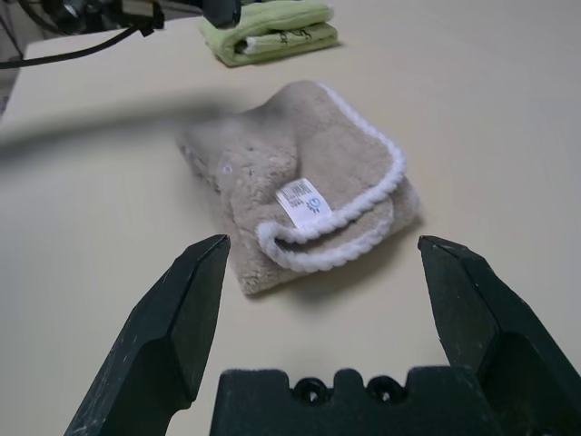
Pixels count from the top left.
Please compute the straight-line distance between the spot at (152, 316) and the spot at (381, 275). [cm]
I get 16.5 centimetres.
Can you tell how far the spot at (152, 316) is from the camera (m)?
Its depth is about 0.081 metres.
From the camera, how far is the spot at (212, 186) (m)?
Close to 0.269 metres.
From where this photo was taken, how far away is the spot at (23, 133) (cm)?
Estimated at 35.6 centimetres.
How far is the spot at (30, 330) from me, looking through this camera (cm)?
Looks like 19.9 centimetres.
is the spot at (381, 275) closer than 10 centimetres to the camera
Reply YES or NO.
NO
